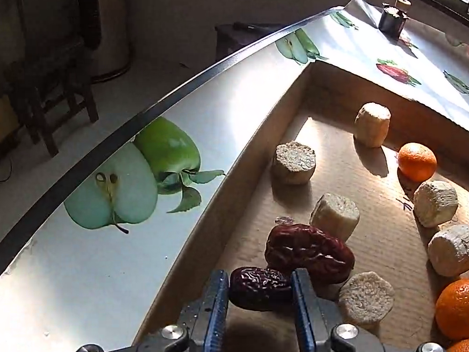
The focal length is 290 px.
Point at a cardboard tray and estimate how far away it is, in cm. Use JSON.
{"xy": [382, 215], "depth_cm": 17.8}
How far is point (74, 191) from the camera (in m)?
0.13
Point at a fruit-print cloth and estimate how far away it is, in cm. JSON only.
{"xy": [76, 260], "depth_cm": 11.9}
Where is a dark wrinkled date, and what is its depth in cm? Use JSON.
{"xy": [258, 288], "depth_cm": 11.2}
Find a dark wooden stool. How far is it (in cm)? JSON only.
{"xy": [51, 84], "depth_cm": 130.5}
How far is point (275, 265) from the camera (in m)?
0.13
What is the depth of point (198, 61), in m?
1.56
